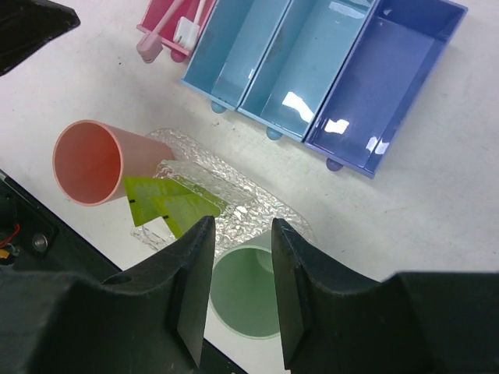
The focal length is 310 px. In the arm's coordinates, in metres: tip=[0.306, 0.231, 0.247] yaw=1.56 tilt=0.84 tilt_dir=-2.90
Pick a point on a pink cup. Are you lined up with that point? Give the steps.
Pink cup: pixel (96, 153)
Going straight down, the gripper lands at: (298, 189)
Error right in the picture ≈ -0.229 m
Error up in the picture ≈ 0.043 m
Picture right, in the arm's axes = (cos(yaw), sin(yaw)) = (cos(1.56), sin(1.56)) = (0.011, 1.000)
Picture up, in the arm's axes = (-sin(yaw), cos(yaw)) = (-1.000, 0.011)
Move = error right * picture right + error up * picture up = -0.229 * (0.011, 1.000) + 0.043 * (-1.000, 0.011) = (-0.046, -0.229) m
New position = tip + move = (0.306, 0.231) + (-0.046, -0.229) = (0.260, 0.002) m
Distance to move = sqrt((-0.046)^2 + (-0.229)^2) = 0.234 m
Lined up (within 0.02 m)? 0.234 >= 0.02, so no
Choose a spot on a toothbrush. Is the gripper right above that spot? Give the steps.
Toothbrush: pixel (188, 29)
Going straight down, the gripper lands at: (298, 189)
Error right in the picture ≈ -0.107 m
Error up in the picture ≈ 0.172 m
Picture right, in the arm's axes = (cos(yaw), sin(yaw)) = (cos(1.56), sin(1.56)) = (0.011, 1.000)
Picture up, in the arm's axes = (-sin(yaw), cos(yaw)) = (-1.000, 0.011)
Move = error right * picture right + error up * picture up = -0.107 * (0.011, 1.000) + 0.172 * (-1.000, 0.011) = (-0.173, -0.105) m
New position = tip + move = (0.306, 0.231) + (-0.173, -0.105) = (0.133, 0.126) m
Distance to move = sqrt((-0.173)^2 + (-0.105)^2) = 0.202 m
Lined up (within 0.02 m)? 0.202 >= 0.02, so no
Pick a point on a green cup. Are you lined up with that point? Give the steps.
Green cup: pixel (243, 299)
Going straight down, the gripper lands at: (298, 189)
Error right in the picture ≈ -0.045 m
Error up in the picture ≈ -0.109 m
Picture right, in the arm's axes = (cos(yaw), sin(yaw)) = (cos(1.56), sin(1.56)) = (0.011, 1.000)
Picture up, in the arm's axes = (-sin(yaw), cos(yaw)) = (-1.000, 0.011)
Move = error right * picture right + error up * picture up = -0.045 * (0.011, 1.000) + (-0.109) * (-1.000, 0.011) = (0.109, -0.046) m
New position = tip + move = (0.306, 0.231) + (0.109, -0.046) = (0.415, 0.185) m
Distance to move = sqrt(0.109^2 + (-0.046)^2) = 0.118 m
Lined up (within 0.02 m)? 0.118 >= 0.02, so no
